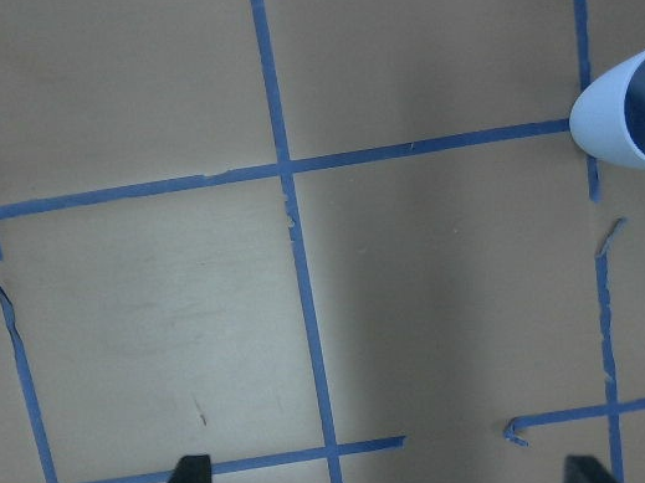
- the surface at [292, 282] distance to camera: 46.9 centimetres.
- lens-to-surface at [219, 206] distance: 46.2 centimetres.
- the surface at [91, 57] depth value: 44.6 centimetres.
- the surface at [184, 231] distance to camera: 46.6 centimetres.
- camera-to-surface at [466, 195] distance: 45.5 centimetres.
